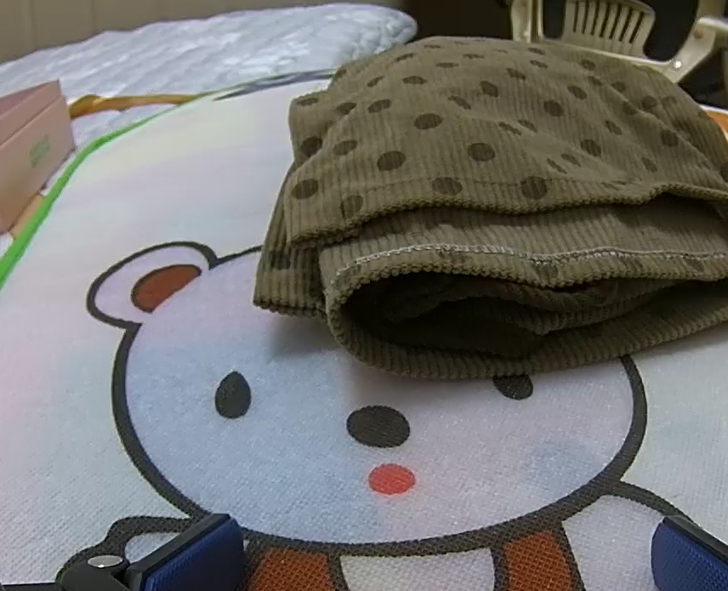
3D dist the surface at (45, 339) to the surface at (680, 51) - 114.9 cm
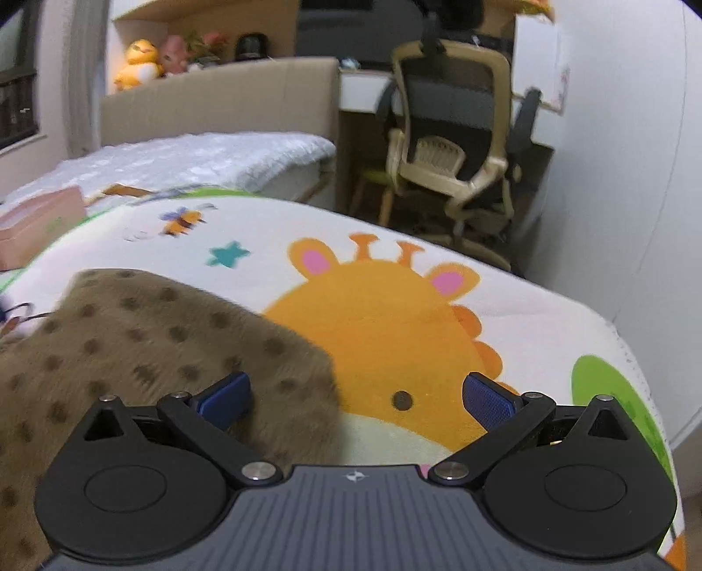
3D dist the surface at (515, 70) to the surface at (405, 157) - 67.6 cm
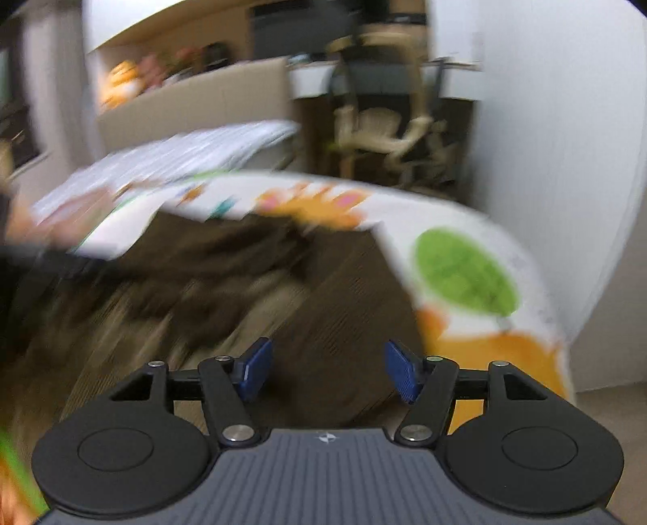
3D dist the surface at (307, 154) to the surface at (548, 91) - 123.7 cm
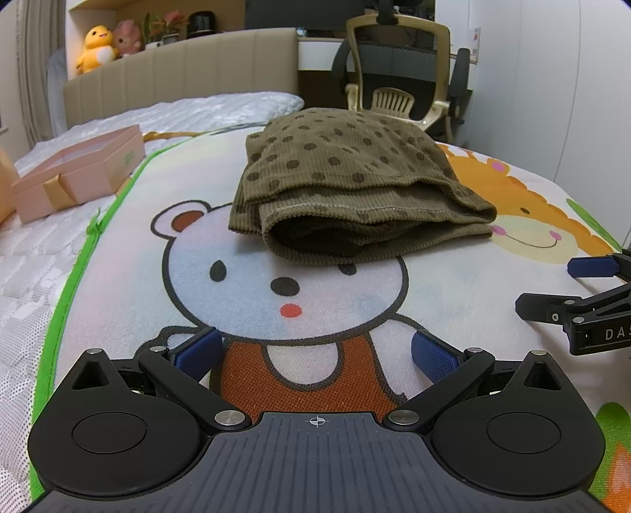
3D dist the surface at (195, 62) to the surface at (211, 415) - 153.2 cm
